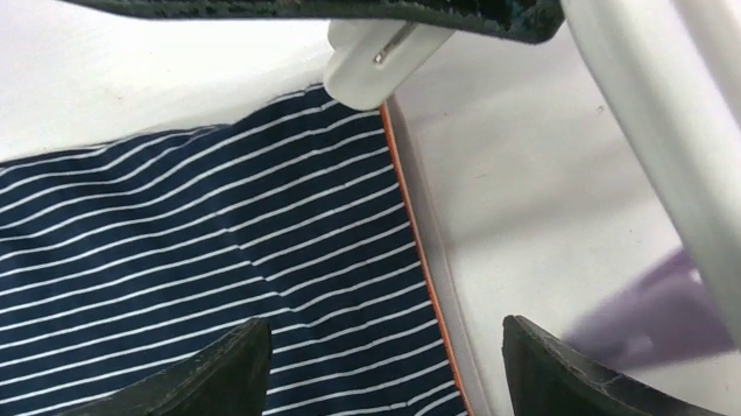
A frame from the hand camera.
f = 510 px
Should the camera swing right or left to carry the cloth at 89,255 away from the centre of the view? -> right
Of left or right, which half of the picture lacks the part of the cloth at 89,255? -> right
Fill the blank with left or right so the sentence is incorrect for the camera view: 'The gripper is not to the ___ of the purple clip at 655,325.' -> left
